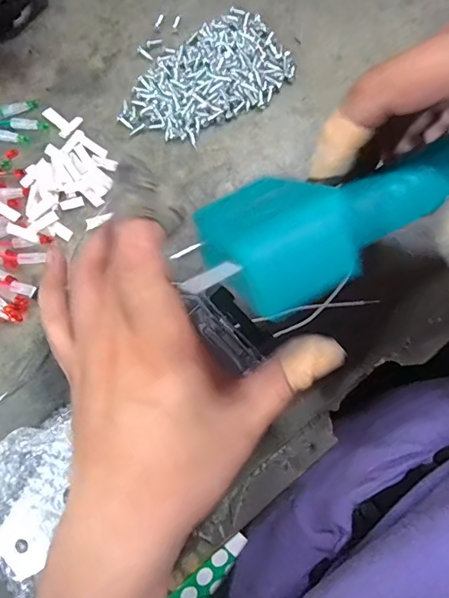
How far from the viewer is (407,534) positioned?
211mm

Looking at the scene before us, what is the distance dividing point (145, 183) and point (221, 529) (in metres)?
0.198

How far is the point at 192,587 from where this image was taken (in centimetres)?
26.8

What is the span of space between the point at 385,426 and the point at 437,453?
0.034 meters

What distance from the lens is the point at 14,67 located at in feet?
1.089

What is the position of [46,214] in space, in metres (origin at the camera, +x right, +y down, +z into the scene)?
(-0.121, -0.058, 0.300)

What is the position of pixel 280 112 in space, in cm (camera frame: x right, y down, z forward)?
(3.9, -13.4, 32.6)

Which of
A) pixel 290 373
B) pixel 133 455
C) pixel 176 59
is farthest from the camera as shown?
pixel 176 59

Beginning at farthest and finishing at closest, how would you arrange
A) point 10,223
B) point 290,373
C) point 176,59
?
point 176,59 > point 10,223 > point 290,373

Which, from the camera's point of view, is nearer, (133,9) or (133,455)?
(133,455)

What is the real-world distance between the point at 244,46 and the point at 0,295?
0.244m

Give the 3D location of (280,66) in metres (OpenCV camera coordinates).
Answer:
(0.040, -0.167, 0.325)

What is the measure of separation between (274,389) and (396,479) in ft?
0.494

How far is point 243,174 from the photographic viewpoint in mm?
314

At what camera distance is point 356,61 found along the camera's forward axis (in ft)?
1.096

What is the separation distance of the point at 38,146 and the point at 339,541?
332mm

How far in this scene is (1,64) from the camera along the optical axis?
332 millimetres

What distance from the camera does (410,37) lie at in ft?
1.123

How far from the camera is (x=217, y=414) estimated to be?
0.631 feet

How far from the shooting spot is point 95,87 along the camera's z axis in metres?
0.328

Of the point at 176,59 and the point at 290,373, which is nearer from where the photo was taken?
the point at 290,373

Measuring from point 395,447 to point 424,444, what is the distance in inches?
0.76

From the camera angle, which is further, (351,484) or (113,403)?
(351,484)
